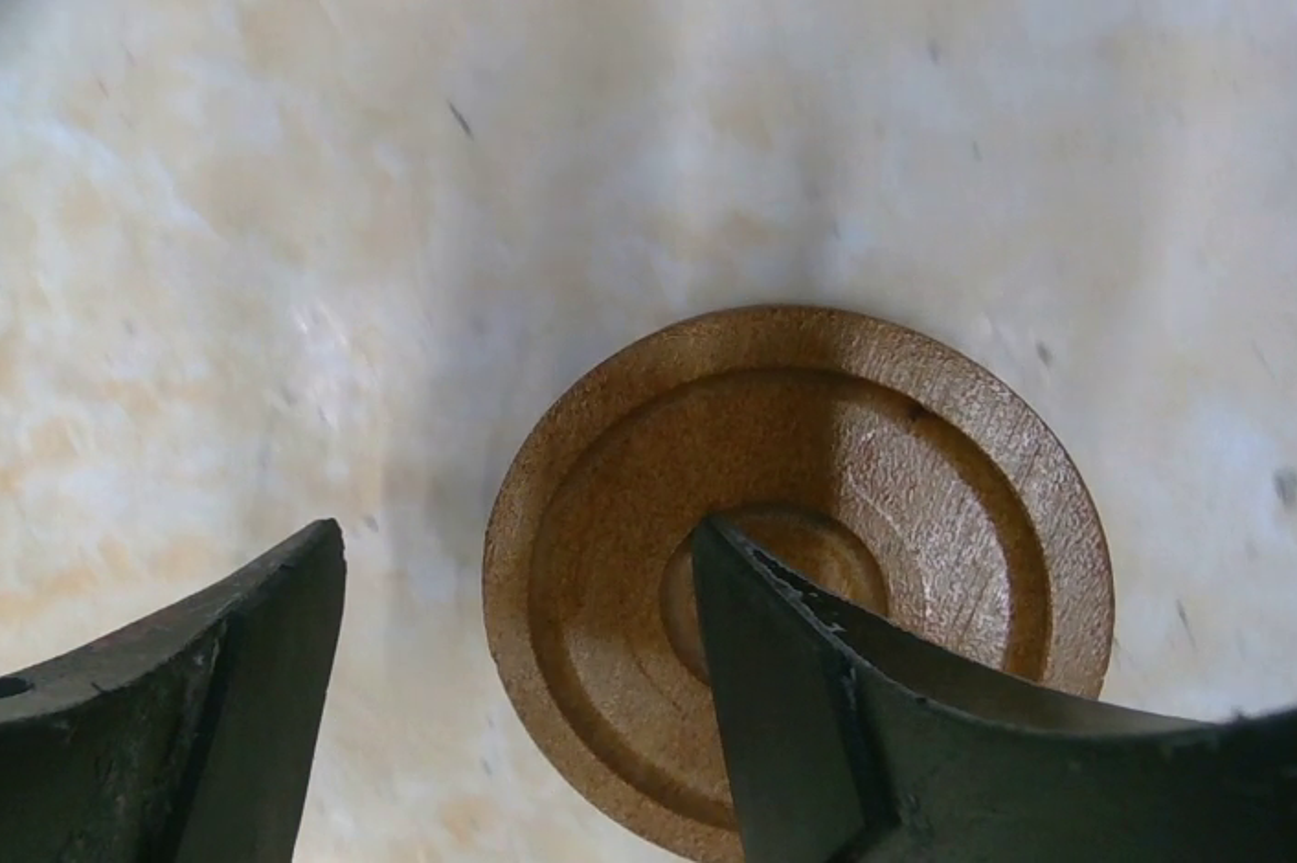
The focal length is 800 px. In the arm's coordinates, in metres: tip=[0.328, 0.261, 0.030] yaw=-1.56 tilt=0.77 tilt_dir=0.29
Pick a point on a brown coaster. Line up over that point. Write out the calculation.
Brown coaster: at (864, 515)
Where the gripper would land: (528, 528)
Gap right in the image ≈ 0.062 m
Gap up in the image ≈ 0.006 m
Image right, in the arm's axes = (cos(yaw), sin(yaw)) = (cos(-1.56), sin(-1.56)) = (0.011, -1.000)
Image up, in the arm's axes = (-sin(yaw), cos(yaw)) = (1.000, 0.011)
Move = gap right × image right + gap up × image up = 0.062 × (0.011, -1.000) + 0.006 × (1.000, 0.011) = (0.007, -0.062) m
Goal = tip + move = (0.328, 0.261) + (0.007, -0.062) = (0.335, 0.199) m
Distance to move = √(0.007² + (-0.062)²) = 0.062 m
Lined up before the move (within 0.02 m)? 0.062 ≥ 0.02, so no
